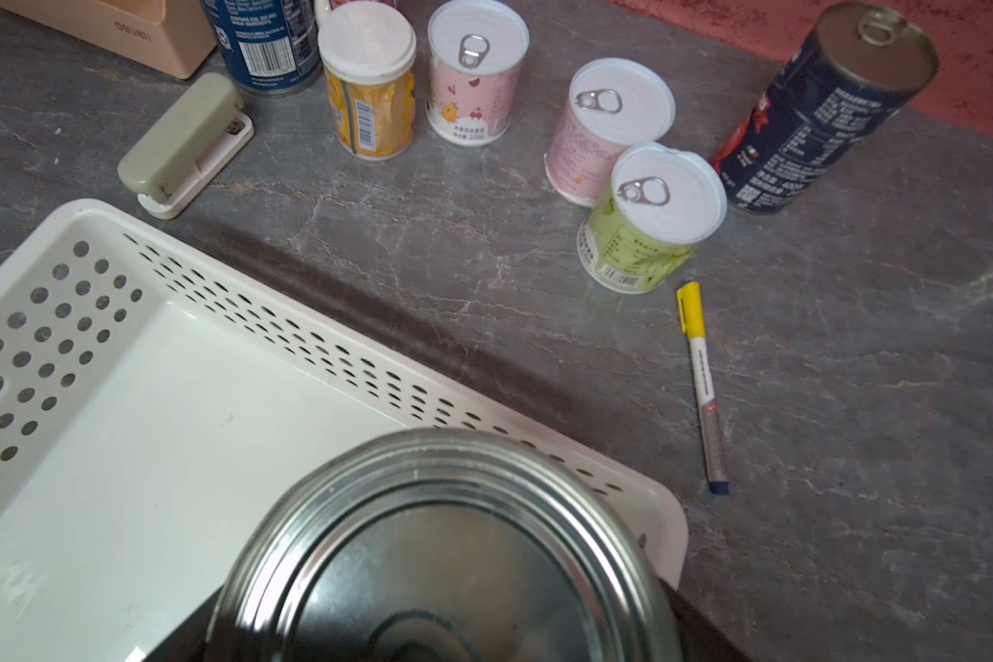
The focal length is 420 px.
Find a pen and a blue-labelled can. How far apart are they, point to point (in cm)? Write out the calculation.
Pen: at (689, 294), depth: about 30.8 cm
Blue-labelled can: at (864, 63), depth: about 25.5 cm
Offset across the image: about 14.5 cm
Depth offset = 30.8 - 25.5 = 5.3 cm
Distance = sqrt(offset across the image^2 + depth offset^2) = sqrt(14.5^2 + 5.3^2) = 15.4 cm
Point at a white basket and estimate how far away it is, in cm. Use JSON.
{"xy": [57, 565], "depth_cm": 23.5}
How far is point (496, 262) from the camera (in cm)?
31.9
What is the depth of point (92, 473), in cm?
25.2
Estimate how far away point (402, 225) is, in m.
0.324
